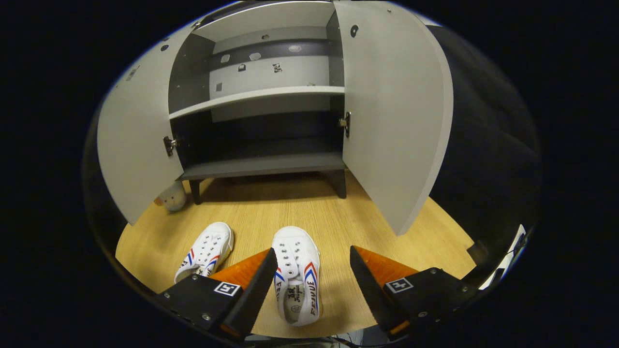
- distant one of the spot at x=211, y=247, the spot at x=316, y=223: spot at x=316, y=223
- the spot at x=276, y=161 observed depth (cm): 40.1
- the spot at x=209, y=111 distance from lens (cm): 49.8
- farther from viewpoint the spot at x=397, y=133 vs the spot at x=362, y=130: spot at x=362, y=130
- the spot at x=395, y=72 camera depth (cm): 13.0
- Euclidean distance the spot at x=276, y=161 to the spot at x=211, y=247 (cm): 29.1
